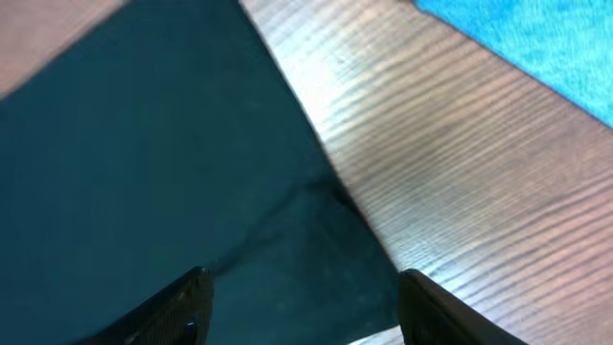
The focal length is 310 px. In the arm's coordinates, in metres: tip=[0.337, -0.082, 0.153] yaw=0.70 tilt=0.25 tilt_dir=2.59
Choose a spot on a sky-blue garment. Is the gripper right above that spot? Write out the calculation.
Sky-blue garment: at (550, 34)
Going straight down, the gripper lands at: (320, 176)
Gap right in the picture ≈ 0.158 m
Gap up in the picture ≈ 0.106 m
Picture right, in the arm's axes = (cos(yaw), sin(yaw)) = (cos(0.70), sin(0.70)) = (0.765, 0.644)
Picture up, in the arm's axes = (-sin(yaw), cos(yaw)) = (-0.644, 0.765)
Move = gap right × picture right + gap up × picture up = 0.158 × (0.765, 0.644) + 0.106 × (-0.644, 0.765) = (0.053, 0.183) m
New position = tip + move = (0.337, -0.082) + (0.053, 0.183) = (0.390, 0.101) m
Length of the move = √(0.053² + 0.183²) = 0.191 m
Lined up (within 0.02 m)? 0.191 ≥ 0.02, so no
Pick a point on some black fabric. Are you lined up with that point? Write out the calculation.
Black fabric: at (167, 173)
Going straight down, the gripper lands at: (320, 176)
Gap right in the picture ≈ -0.135 m
Gap up in the picture ≈ -0.002 m
Picture right, in the arm's axes = (cos(yaw), sin(yaw)) = (cos(0.70), sin(0.70)) = (0.765, 0.644)
Picture up, in the arm's axes = (-sin(yaw), cos(yaw)) = (-0.644, 0.765)
Move = gap right × picture right + gap up × picture up = -0.135 × (0.765, 0.644) + (-0.002) × (-0.644, 0.765) = (-0.102, -0.088) m
New position = tip + move = (0.337, -0.082) + (-0.102, -0.088) = (0.235, -0.170) m
Length of the move = √((-0.102)² + (-0.088)²) = 0.135 m
Lined up (within 0.02 m)? 0.135 ≥ 0.02, so no
